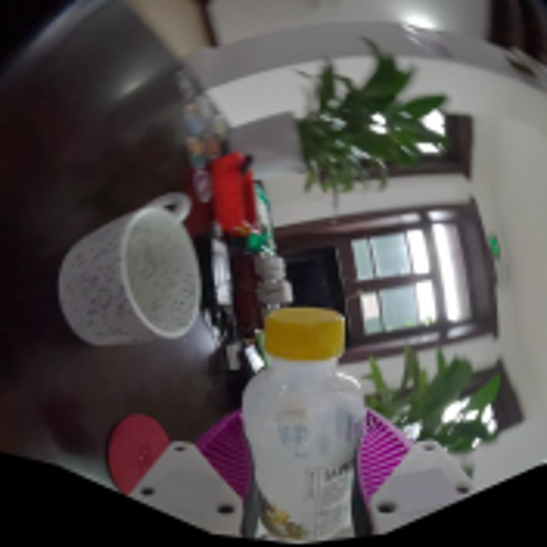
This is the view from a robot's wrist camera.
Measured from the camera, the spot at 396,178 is 3.0 m away.
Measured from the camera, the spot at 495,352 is 2.5 m away.
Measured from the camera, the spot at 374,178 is 3.1 m away.
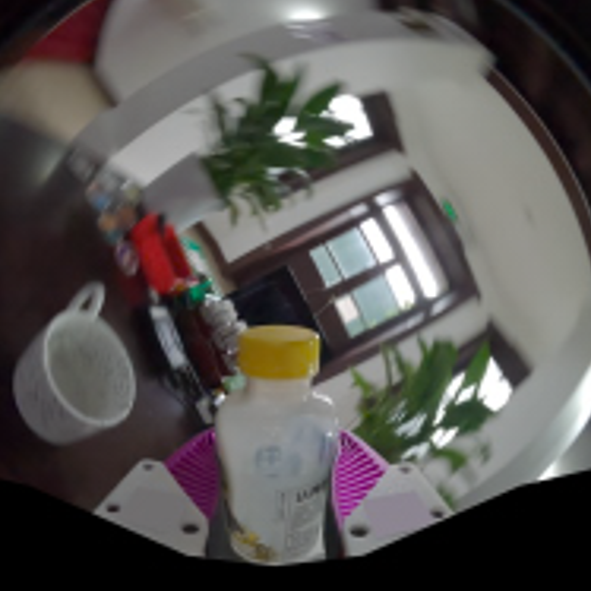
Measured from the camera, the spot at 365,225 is 3.5 m away.
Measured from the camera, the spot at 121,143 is 0.9 m away.
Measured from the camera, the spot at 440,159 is 2.8 m away.
